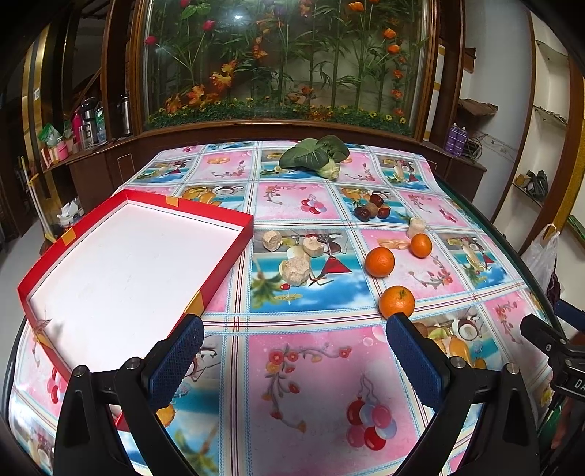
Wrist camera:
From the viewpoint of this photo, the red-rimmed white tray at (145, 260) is 0.241 m away.
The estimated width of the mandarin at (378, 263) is 0.036 m.
